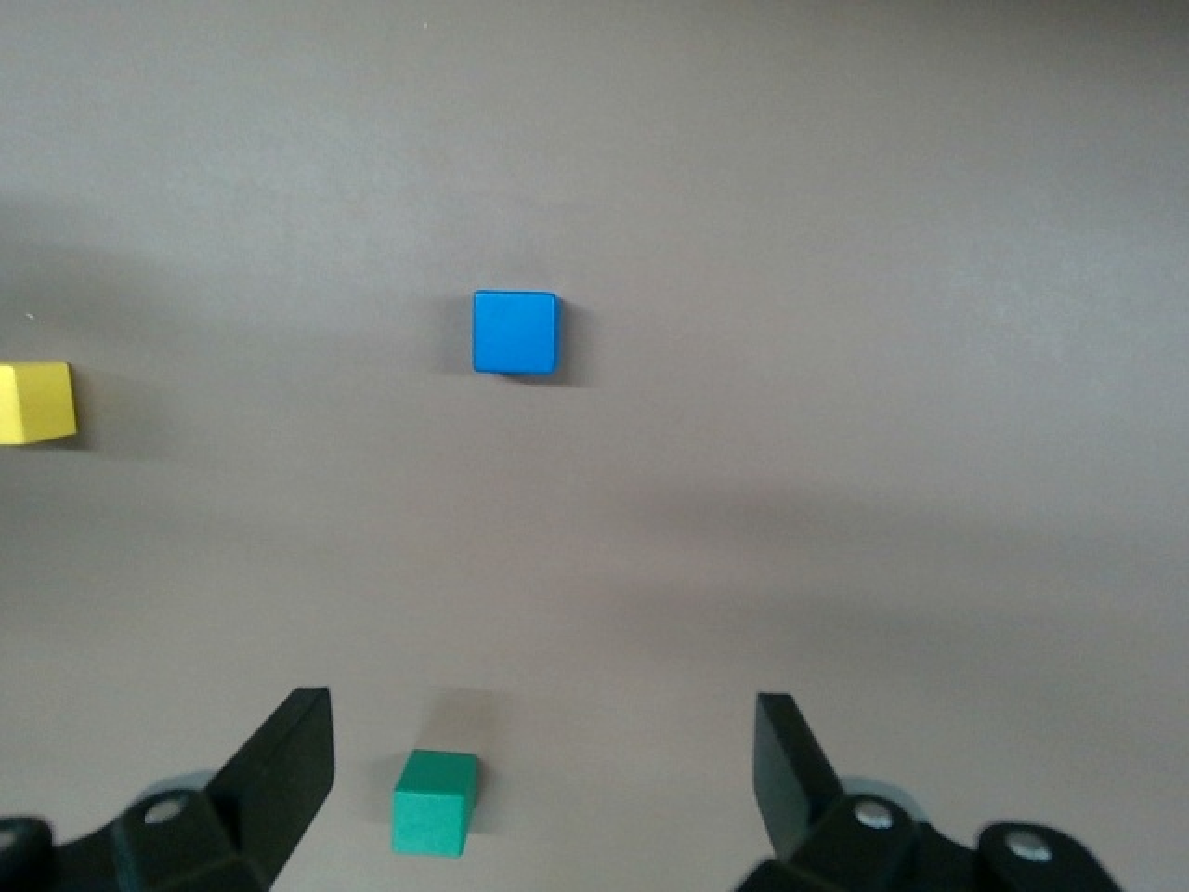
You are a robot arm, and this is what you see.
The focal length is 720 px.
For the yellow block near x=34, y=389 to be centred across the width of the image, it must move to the right.
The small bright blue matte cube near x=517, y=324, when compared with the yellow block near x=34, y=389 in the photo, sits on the right.
